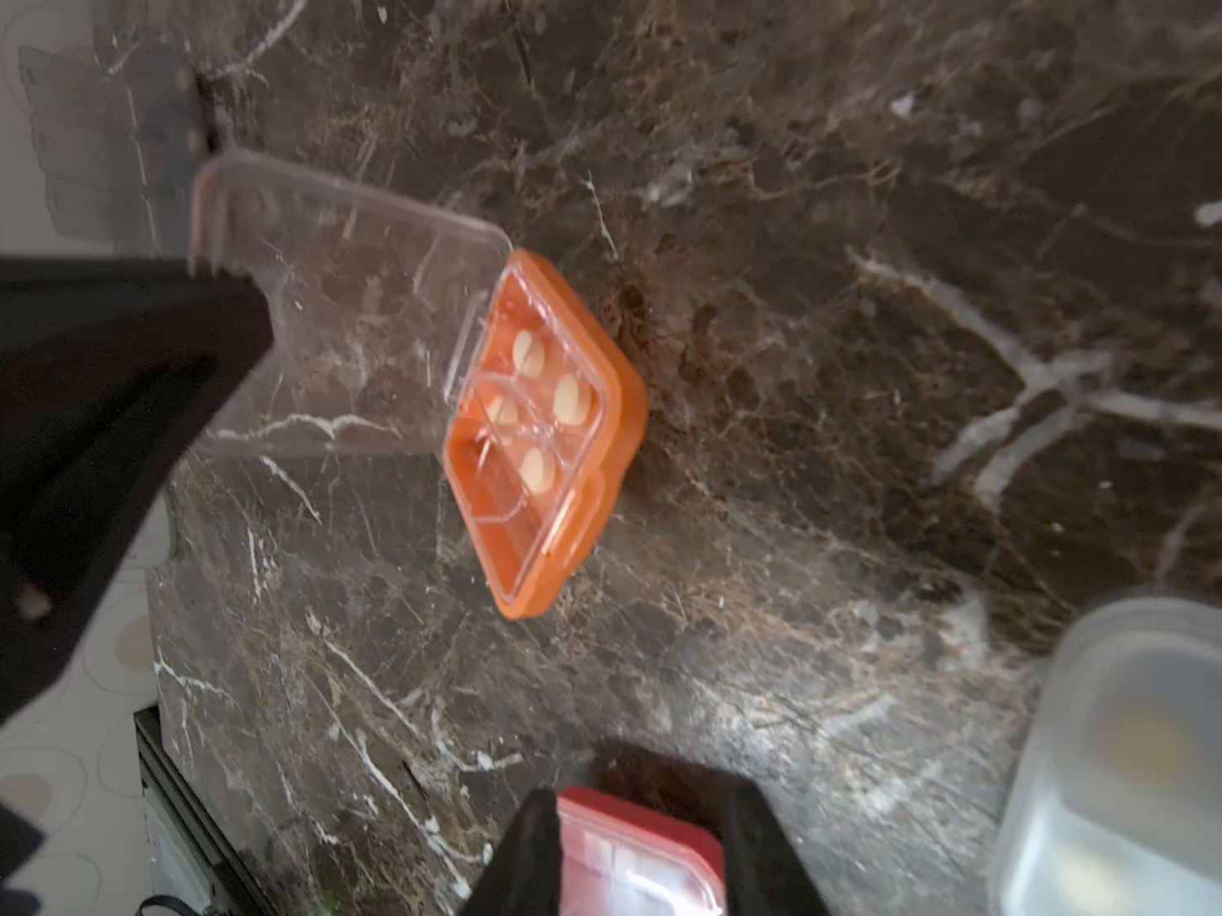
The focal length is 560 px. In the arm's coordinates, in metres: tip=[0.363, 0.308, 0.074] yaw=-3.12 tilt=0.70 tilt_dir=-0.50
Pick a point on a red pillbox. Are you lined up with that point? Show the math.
Red pillbox: at (640, 898)
Going straight down, the gripper lands at: (783, 682)
Gap right in the picture: about -0.033 m
Gap up in the picture: about -0.064 m
Picture right, in the arm's axes = (cos(yaw), sin(yaw)) = (cos(-3.12), sin(-3.12)) = (-1.000, -0.022)
Picture up, in the arm's axes = (-sin(yaw), cos(yaw)) = (0.022, -1.000)
Move = gap right * picture right + gap up * picture up = -0.033 * (-1.000, -0.022) + (-0.064) * (0.022, -1.000) = (0.032, 0.065) m
New position = tip + move = (0.363, 0.308) + (0.032, 0.065) = (0.395, 0.373) m
Length of the move = sqrt(0.032^2 + 0.065^2) = 0.072 m
Lined up (within 0.02 m)? 0.072 >= 0.02, so no
